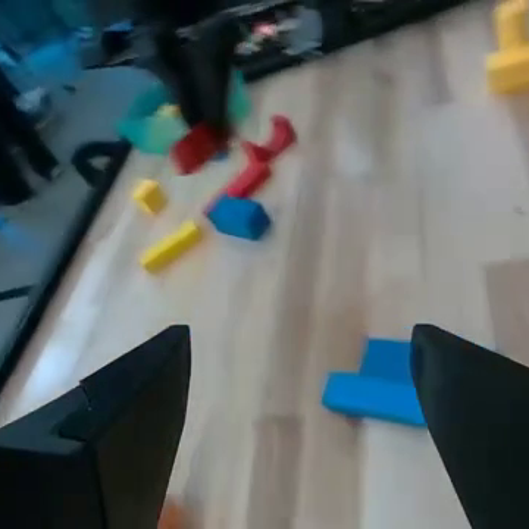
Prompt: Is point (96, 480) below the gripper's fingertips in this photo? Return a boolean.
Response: True

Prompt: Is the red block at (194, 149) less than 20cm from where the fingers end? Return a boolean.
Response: False

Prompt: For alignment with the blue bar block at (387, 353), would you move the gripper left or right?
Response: Right

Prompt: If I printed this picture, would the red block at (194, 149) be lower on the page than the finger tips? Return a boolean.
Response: False

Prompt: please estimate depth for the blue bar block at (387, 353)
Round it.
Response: About 33cm

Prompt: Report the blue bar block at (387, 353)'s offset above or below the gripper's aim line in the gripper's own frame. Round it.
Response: Down by 11cm

